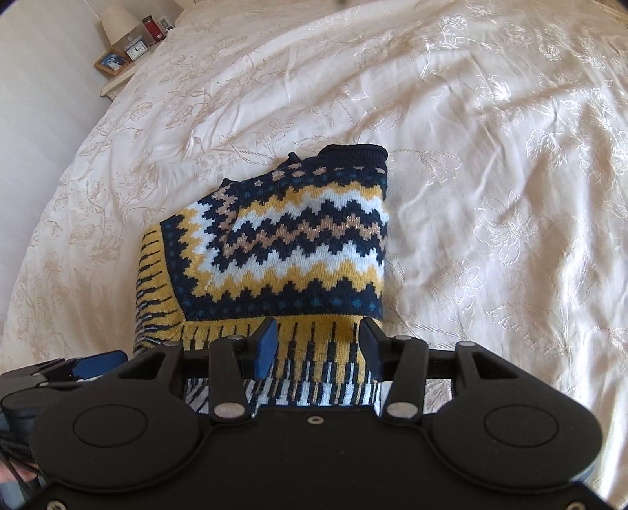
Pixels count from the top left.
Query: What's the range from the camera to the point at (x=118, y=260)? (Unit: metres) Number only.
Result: 0.320
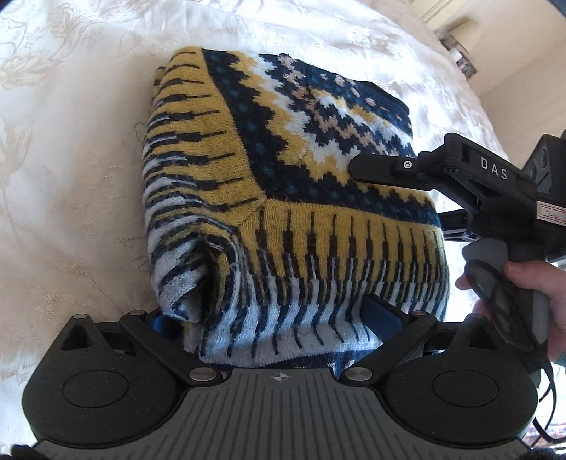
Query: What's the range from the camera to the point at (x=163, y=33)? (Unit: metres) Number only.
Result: 0.142
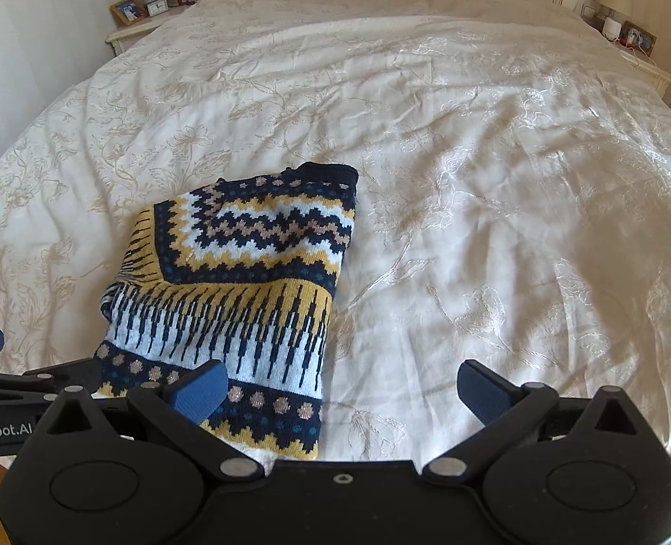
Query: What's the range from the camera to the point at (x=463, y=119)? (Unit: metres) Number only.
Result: 0.423
